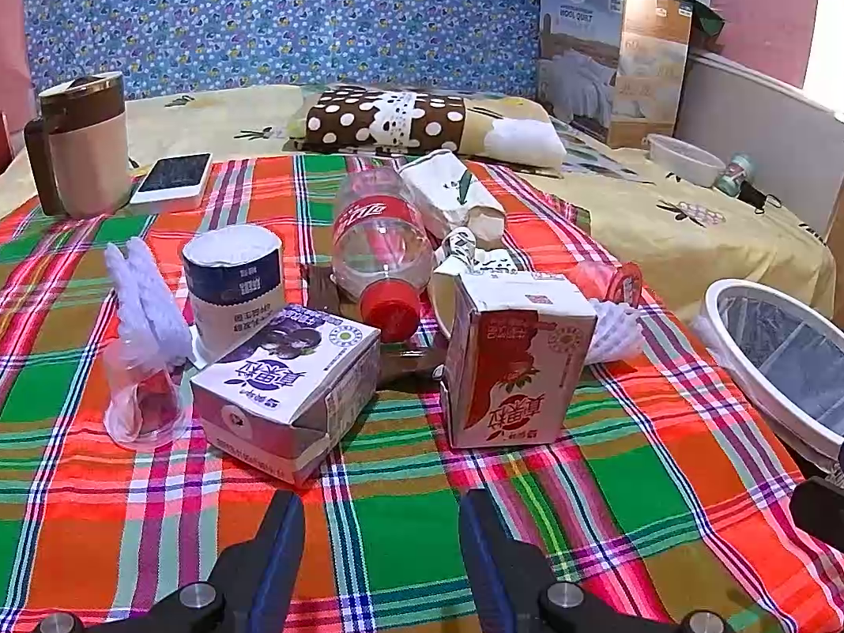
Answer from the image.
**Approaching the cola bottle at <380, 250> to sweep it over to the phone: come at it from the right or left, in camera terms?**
right

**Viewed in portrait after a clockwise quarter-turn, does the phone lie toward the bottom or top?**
top

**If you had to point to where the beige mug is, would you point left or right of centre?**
left

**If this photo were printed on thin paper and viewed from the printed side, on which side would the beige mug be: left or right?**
left

